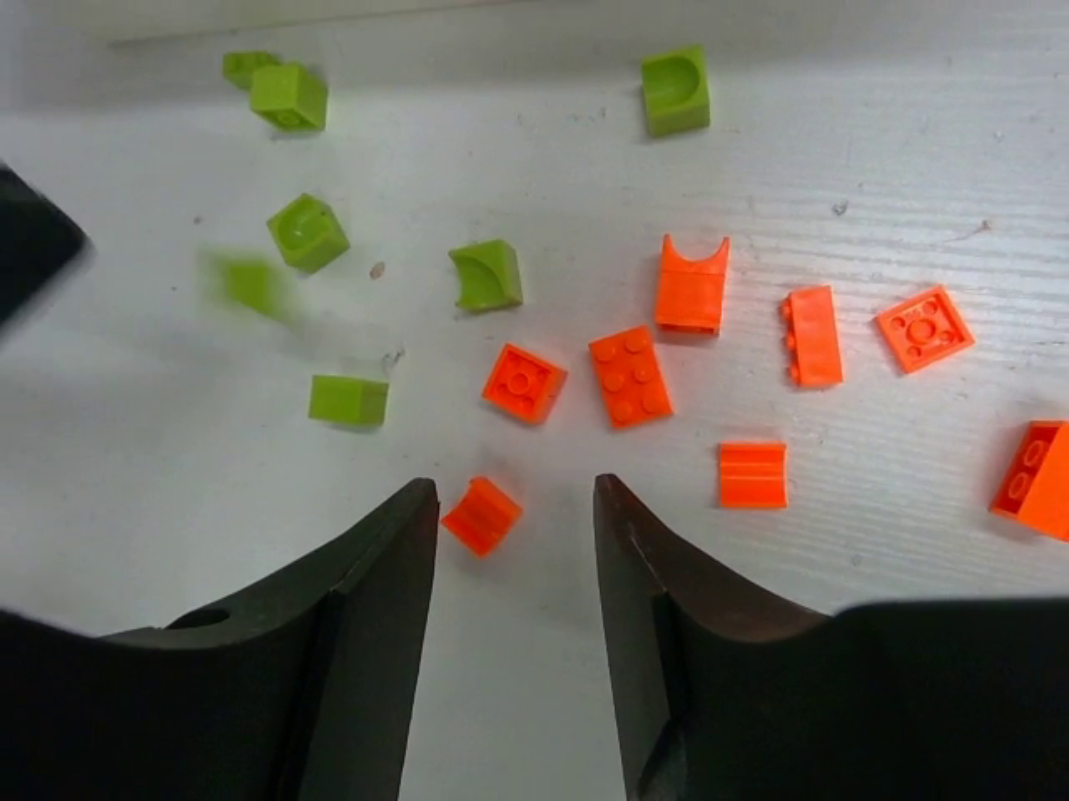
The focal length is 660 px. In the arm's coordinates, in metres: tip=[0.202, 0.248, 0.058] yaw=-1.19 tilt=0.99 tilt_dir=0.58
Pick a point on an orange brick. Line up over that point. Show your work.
Orange brick: pixel (625, 359)
Spot straight below the gripper: (556, 484)
Error right in the image ≈ 0.022 m
Error up in the image ≈ 0.032 m
Image right, in the arm's axes = (cos(yaw), sin(yaw)) = (cos(-1.19), sin(-1.19)) = (0.372, -0.928)
Image up, in the arm's axes = (-sin(yaw), cos(yaw)) = (0.928, 0.372)
Move = error right × image right + error up × image up = 0.022 × (0.372, -0.928) + 0.032 × (0.928, 0.372) = (0.038, -0.009) m
New position = tip + move = (0.202, 0.248) + (0.038, -0.009) = (0.240, 0.239) m
Length of the move = √(0.038² + (-0.009)²) = 0.039 m
Lined up before the move (within 0.02 m)? 0.039 ≥ 0.02, so no
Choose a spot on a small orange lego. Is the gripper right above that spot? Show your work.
Small orange lego: pixel (926, 329)
Spot straight below the gripper: (556, 484)
Error right in the image ≈ 0.093 m
Error up in the image ≈ 0.037 m
Image right, in the arm's axes = (cos(yaw), sin(yaw)) = (cos(-1.19), sin(-1.19)) = (0.372, -0.928)
Image up, in the arm's axes = (-sin(yaw), cos(yaw)) = (0.928, 0.372)
Move = error right × image right + error up × image up = 0.093 × (0.372, -0.928) + 0.037 × (0.928, 0.372) = (0.069, -0.073) m
New position = tip + move = (0.202, 0.248) + (0.069, -0.073) = (0.271, 0.175) m
Length of the move = √(0.069² + (-0.073)²) = 0.100 m
Lined up (within 0.02 m)? 0.100 ≥ 0.02, so no
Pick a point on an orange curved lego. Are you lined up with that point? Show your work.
Orange curved lego: pixel (692, 284)
Spot straight below the gripper: (556, 484)
Error right in the image ≈ 0.039 m
Error up in the image ≈ 0.049 m
Image right, in the arm's axes = (cos(yaw), sin(yaw)) = (cos(-1.19), sin(-1.19)) = (0.372, -0.928)
Image up, in the arm's axes = (-sin(yaw), cos(yaw)) = (0.928, 0.372)
Move = error right × image right + error up × image up = 0.039 × (0.372, -0.928) + 0.049 × (0.928, 0.372) = (0.060, -0.018) m
New position = tip + move = (0.202, 0.248) + (0.060, -0.018) = (0.262, 0.230) m
Length of the move = √(0.060² + (-0.018)²) = 0.063 m
Lined up (within 0.02 m)? 0.063 ≥ 0.02, so no
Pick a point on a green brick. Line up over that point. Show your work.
Green brick: pixel (673, 75)
Spot straight below the gripper: (556, 484)
Error right in the image ≈ 0.036 m
Error up in the image ≈ 0.104 m
Image right, in the arm's axes = (cos(yaw), sin(yaw)) = (cos(-1.19), sin(-1.19)) = (0.372, -0.928)
Image up, in the arm's axes = (-sin(yaw), cos(yaw)) = (0.928, 0.372)
Move = error right × image right + error up × image up = 0.036 × (0.372, -0.928) + 0.104 × (0.928, 0.372) = (0.110, 0.005) m
New position = tip + move = (0.202, 0.248) + (0.110, 0.005) = (0.312, 0.253) m
Length of the move = √(0.110² + 0.005²) = 0.110 m
Lined up before the move (within 0.02 m)? 0.110 ≥ 0.02, so no
